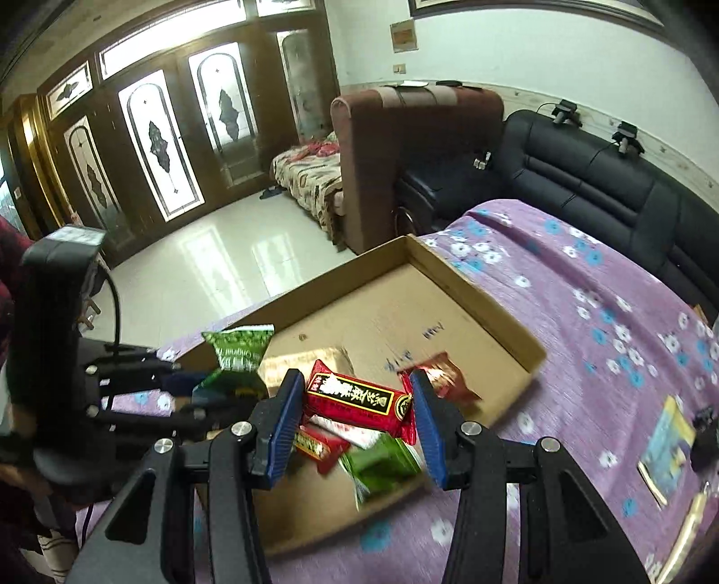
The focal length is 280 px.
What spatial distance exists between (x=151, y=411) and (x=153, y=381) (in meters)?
0.156

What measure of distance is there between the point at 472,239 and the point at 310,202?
1.610 m

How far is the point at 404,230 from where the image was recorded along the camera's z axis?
50.51 inches

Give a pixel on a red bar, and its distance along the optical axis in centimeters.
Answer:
(359, 400), 10.9 centimeters

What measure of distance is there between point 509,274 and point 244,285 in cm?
163.2

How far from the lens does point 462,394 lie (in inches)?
7.46

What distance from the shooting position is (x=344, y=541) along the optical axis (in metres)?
0.151

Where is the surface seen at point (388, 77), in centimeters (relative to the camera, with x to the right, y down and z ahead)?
(27.3, -195.4, 178.2)

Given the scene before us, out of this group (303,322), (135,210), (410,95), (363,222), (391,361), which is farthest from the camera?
(135,210)

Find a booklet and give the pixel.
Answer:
[666, 449]

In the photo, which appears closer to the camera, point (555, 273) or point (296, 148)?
point (555, 273)

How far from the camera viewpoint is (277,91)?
2130mm

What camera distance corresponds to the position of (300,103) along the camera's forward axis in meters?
2.351

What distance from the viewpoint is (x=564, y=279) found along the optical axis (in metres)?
0.293

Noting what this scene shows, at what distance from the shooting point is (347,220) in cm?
144.1

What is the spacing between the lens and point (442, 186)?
3.427 feet

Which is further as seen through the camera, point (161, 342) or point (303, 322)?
point (161, 342)

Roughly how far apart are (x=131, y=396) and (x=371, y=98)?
1188mm

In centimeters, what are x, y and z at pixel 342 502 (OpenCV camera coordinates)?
(-1.1, 14.9, 16.9)
